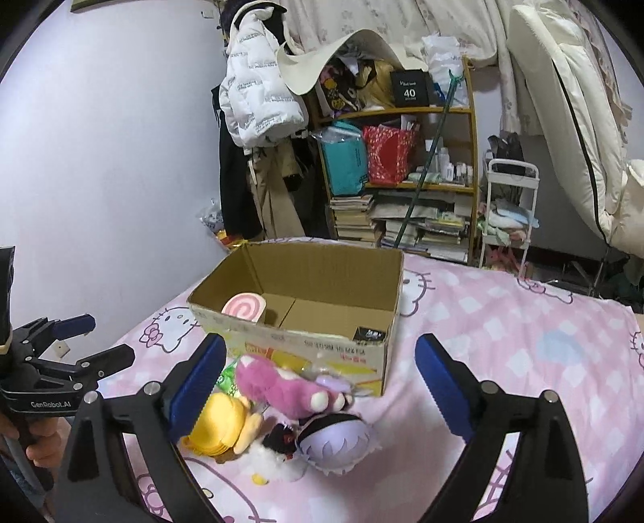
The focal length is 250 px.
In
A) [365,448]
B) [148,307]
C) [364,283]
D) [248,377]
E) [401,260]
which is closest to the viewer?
[365,448]

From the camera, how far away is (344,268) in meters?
0.339

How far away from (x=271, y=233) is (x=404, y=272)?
95.1 cm

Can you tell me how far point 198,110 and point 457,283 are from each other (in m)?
1.414

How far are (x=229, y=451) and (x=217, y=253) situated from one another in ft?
4.235

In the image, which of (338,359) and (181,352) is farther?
(181,352)

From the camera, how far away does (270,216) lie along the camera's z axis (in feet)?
4.038

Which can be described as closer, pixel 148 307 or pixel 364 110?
pixel 364 110

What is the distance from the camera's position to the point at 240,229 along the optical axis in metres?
1.181

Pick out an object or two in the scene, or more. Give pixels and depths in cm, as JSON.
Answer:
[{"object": "pink swirl-roll plush", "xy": [244, 308], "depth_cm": 32.6}, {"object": "yellow plush", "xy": [219, 423], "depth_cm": 20.4}, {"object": "purple-haired doll", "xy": [334, 441], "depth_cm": 18.0}, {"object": "open cardboard box", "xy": [322, 342], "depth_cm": 21.2}]

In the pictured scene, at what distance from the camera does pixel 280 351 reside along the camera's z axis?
0.829 ft

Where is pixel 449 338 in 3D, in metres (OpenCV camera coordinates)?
(0.175, 0.097, 0.295)

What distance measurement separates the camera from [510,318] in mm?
292

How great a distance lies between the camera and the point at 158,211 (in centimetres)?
102.5

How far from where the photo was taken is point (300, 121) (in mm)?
786

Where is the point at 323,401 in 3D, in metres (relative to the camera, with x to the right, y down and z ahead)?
(0.002, 0.113, 0.189)

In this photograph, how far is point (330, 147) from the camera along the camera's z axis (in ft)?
3.120

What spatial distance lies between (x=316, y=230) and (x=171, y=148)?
0.900 m
